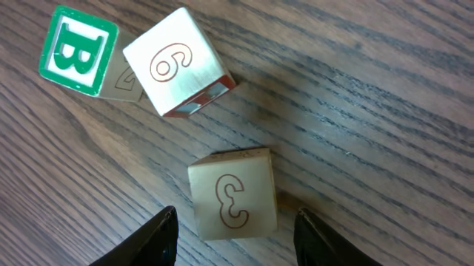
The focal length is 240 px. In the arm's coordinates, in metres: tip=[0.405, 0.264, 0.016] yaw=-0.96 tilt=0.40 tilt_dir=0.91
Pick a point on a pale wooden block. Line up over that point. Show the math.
Pale wooden block: at (231, 176)
Spot straight below the gripper: (234, 220)
Error right in the image: about 0.000 m
Error up in the image: about 0.019 m
Image right, in the arm's axes = (cos(yaw), sin(yaw)) = (cos(-0.96), sin(-0.96)) = (0.574, -0.819)
Image up, in the arm's axes = (-sin(yaw), cos(yaw)) = (0.819, 0.574)
Move = error right * image right + error up * image up = 0.000 * (0.574, -0.819) + 0.019 * (0.819, 0.574) = (0.016, 0.011) m
New position = tip + move = (0.405, 0.264) + (0.016, 0.011) = (0.421, 0.275) m
Length of the move = sqrt(0.016^2 + 0.011^2) = 0.019 m
Lined up to begin with (within 0.02 m)? 0.019 < 0.02, so yes
